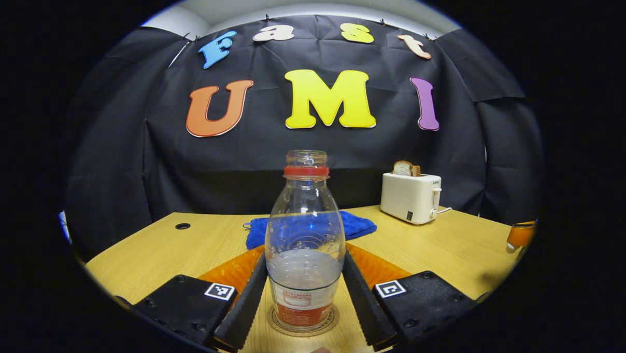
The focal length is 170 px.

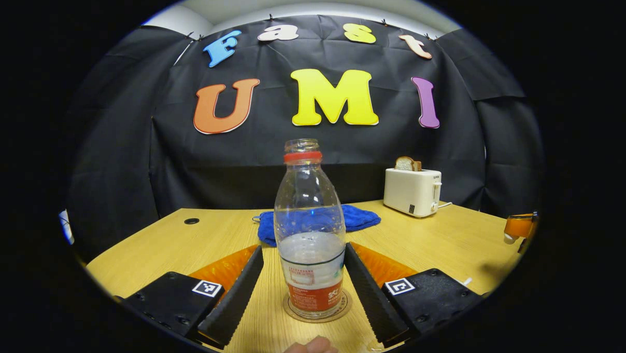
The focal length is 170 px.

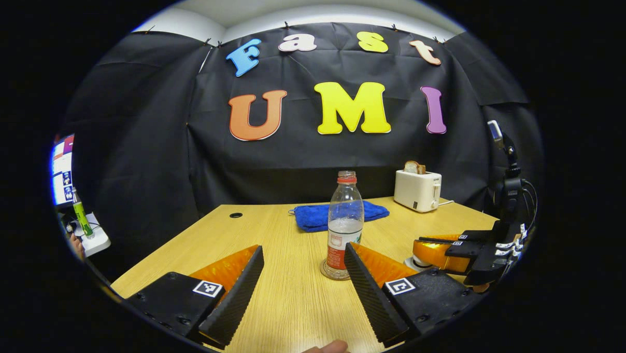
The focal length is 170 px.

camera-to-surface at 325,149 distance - 71.0 centimeters
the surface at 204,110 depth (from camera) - 63.0 centimeters
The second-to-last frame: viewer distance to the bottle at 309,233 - 11.1 centimeters
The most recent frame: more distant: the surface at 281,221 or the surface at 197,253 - The surface at 281,221
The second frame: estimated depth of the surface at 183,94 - 47.7 centimeters
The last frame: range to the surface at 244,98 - 67.4 centimeters
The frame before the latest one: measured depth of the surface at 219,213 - 50.9 centimeters
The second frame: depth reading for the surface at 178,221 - 38.4 centimeters
